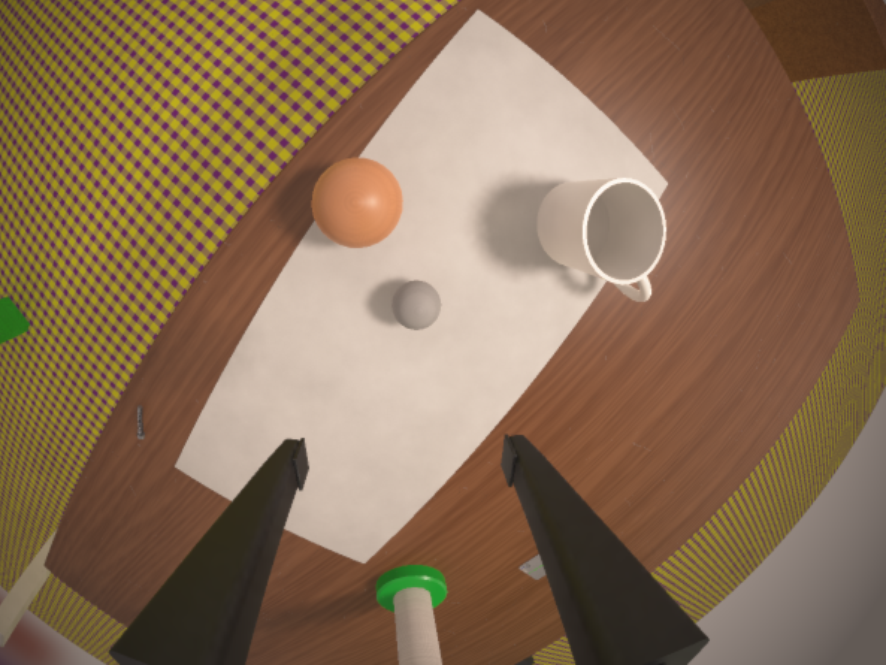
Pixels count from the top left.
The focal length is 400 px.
<question>Is 10 inches more than the distance from the fingertips to the bolt at (141, 423)?</question>
<answer>no</answer>
<question>how much to move the arm left or right and up or down so it lines up with the mug at (611, 230)
Answer in inches.</question>
<answer>right 7.6, up 2.7</answer>
<question>Determine the lateral and vertical displacement of the end effector required to align it with the ball at (357, 202) in the gripper frame. Answer in inches.</question>
<answer>left 1.1, up 3.5</answer>
<question>Compute the x-y correction (tool frame, no approach) needed to point the gripper at the ball at (416, 305). Answer in inches.</question>
<answer>right 0.4, up 0.4</answer>
<question>How far is the surface at (553, 319) from the end effector fingertips, in inches? Number only.</question>
<answer>10.2</answer>
<question>How far past the fingertips, in the pointing direction, is the ball at (357, 202), in inches? Number only.</question>
<answer>5.5</answer>
<question>How far should I advance the hand so its fingertips are level with the ball at (416, 305), in inches? Number only.</question>
<answer>6.7</answer>
<question>Exercise: find the lateral displacement from the fingertips to the surface at (339, 411). Answer in inches.</question>
<answer>left 2.3</answer>
